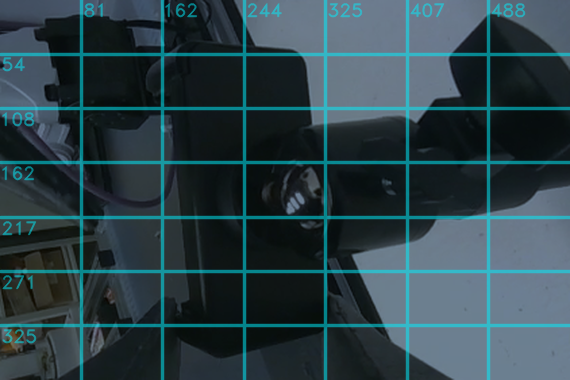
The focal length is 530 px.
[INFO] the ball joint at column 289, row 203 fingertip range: 1.9 inches
